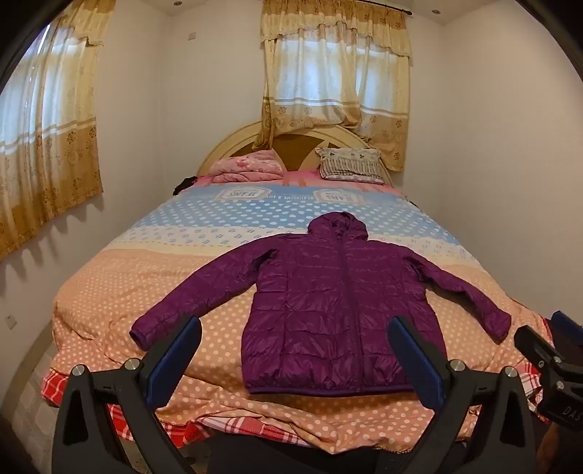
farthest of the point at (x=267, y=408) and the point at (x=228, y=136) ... The point at (x=228, y=136).
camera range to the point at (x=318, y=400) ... 0.36 meters.
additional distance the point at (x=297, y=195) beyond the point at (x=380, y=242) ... 0.55 meters.
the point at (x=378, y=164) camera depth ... 1.79 meters.
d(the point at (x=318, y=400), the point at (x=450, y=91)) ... 2.64 meters.
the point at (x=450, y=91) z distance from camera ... 1.39 meters.
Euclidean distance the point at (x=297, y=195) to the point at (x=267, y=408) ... 1.16 meters.
